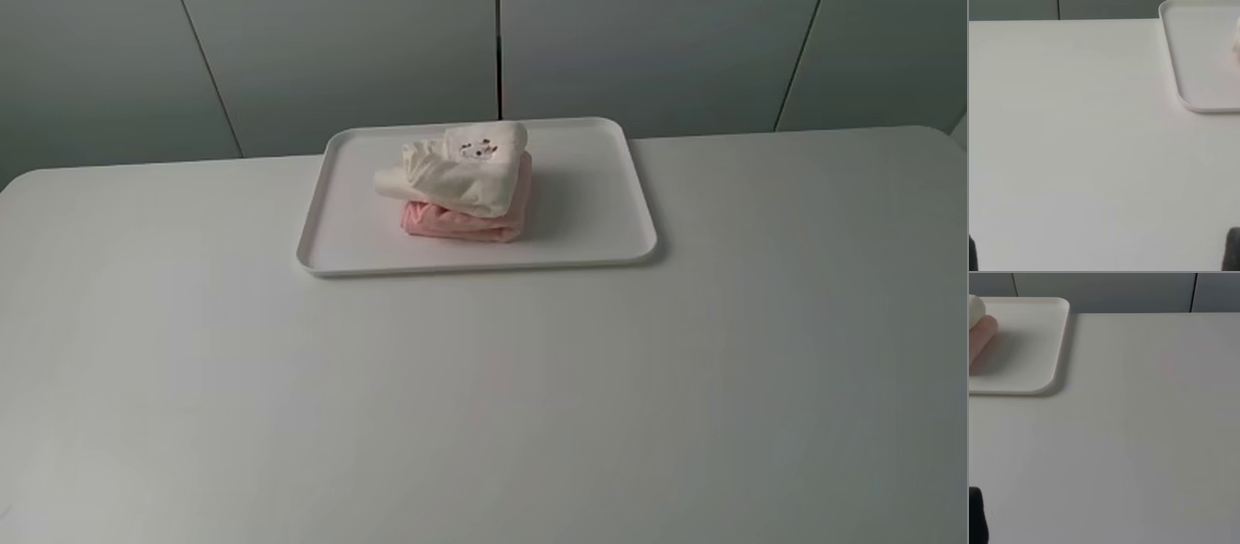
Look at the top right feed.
Is the tool tip left of the tray located at <1195, 75>? (yes/no)
yes
What's the along-axis gap between the gripper tips and the tray located at <1195, 75>?
40.7 centimeters
